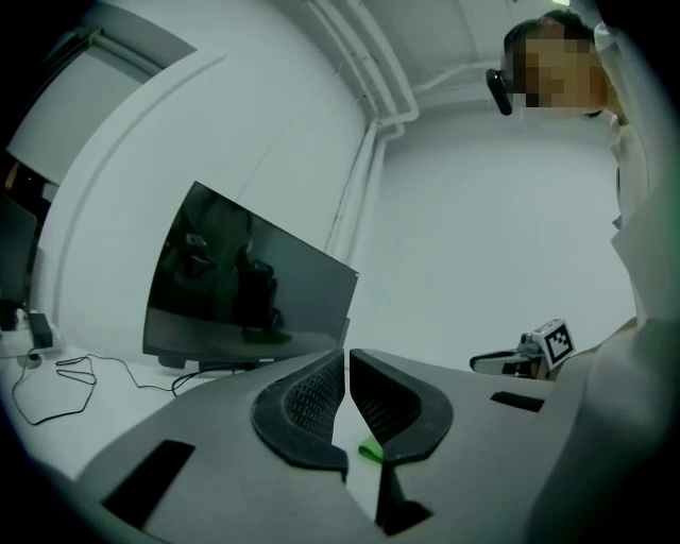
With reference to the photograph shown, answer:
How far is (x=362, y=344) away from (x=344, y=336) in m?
0.230

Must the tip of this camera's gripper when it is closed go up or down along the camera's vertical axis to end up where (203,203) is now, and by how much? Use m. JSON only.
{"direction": "up", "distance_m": 0.190}

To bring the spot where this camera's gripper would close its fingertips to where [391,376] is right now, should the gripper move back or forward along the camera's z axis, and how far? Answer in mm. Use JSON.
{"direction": "back", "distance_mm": 38}

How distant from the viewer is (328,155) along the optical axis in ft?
2.844

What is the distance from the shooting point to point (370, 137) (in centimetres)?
112.3

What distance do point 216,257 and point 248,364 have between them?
34.7cm

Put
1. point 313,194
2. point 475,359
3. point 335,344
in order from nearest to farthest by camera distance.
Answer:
1. point 475,359
2. point 335,344
3. point 313,194

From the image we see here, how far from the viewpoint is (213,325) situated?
28.9cm

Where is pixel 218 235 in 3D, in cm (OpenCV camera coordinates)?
(-26.5, -7.5, 28.5)

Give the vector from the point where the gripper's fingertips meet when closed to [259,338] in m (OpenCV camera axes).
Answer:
(-0.231, 0.125, 0.269)

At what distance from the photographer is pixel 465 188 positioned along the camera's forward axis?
980mm

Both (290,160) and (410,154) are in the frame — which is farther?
(410,154)

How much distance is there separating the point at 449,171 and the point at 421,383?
160.7 centimetres

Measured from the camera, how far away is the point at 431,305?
0.879m

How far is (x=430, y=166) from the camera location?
1.192 m

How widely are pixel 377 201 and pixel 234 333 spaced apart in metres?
1.330

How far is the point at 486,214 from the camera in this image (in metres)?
0.860

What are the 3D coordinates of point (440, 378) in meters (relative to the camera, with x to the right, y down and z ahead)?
(0.046, 0.051, 0.061)

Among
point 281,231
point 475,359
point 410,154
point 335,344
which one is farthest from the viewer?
point 410,154

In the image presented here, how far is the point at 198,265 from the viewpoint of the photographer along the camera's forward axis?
0.260m

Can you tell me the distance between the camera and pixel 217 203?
0.271 m

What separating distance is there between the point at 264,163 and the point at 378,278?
0.929 m

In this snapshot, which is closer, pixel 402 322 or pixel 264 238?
pixel 264 238

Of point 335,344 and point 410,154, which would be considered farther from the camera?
point 410,154

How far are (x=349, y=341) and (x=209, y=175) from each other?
45.27 inches

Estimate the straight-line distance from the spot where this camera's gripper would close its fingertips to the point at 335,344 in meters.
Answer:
0.573

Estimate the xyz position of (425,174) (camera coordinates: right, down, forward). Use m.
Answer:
(0.702, -0.833, 1.185)
